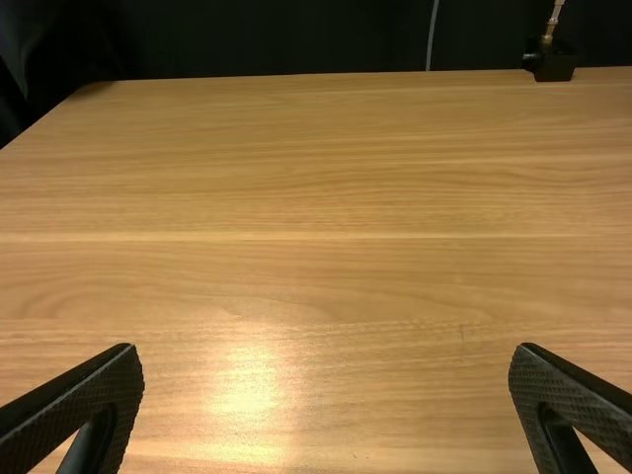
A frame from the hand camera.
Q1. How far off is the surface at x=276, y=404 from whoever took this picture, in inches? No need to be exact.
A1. 8 inches

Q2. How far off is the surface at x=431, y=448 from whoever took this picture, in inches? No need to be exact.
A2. 8 inches

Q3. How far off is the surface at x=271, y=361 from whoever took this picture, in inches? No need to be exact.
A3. 9 inches

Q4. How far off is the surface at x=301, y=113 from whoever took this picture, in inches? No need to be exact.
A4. 19 inches

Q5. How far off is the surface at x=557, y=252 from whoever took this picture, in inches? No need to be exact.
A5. 11 inches

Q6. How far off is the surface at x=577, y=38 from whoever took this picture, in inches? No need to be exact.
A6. 22 inches

